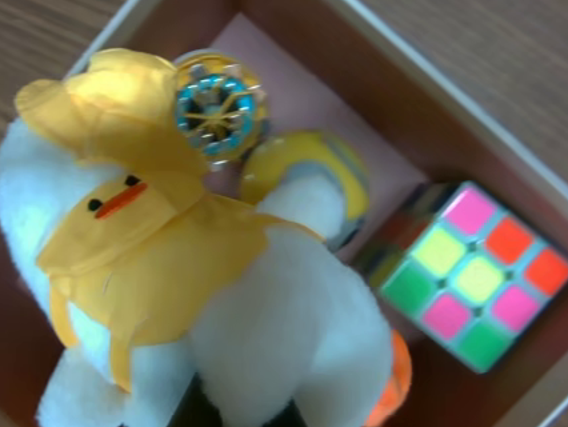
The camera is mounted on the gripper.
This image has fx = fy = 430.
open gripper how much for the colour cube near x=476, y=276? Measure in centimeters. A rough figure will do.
about 7cm

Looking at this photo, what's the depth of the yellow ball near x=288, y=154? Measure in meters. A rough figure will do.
about 0.18m

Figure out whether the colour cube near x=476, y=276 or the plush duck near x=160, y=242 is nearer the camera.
the plush duck

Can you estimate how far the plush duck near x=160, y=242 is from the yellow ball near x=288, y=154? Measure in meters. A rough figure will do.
about 0.10m

